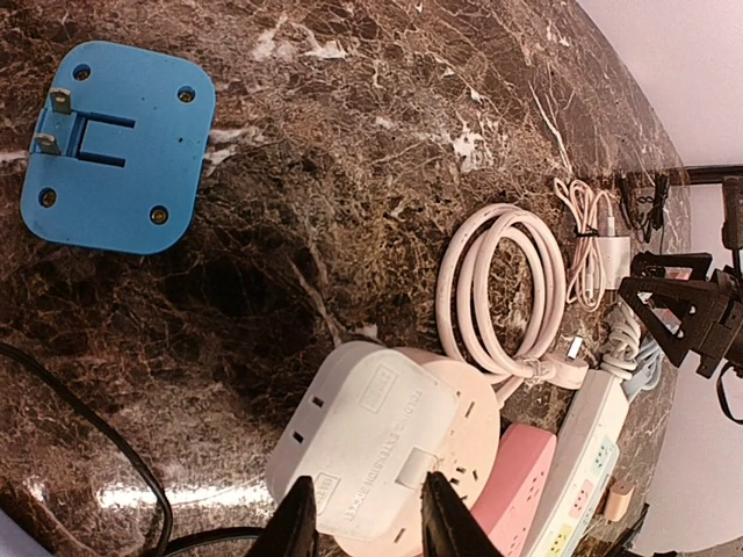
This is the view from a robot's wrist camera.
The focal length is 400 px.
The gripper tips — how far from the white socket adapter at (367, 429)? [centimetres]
2.6 cm
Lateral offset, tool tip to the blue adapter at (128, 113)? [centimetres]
left by 7.3 cm
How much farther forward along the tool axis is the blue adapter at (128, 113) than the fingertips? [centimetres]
4.8 cm
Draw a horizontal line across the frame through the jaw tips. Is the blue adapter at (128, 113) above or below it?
above
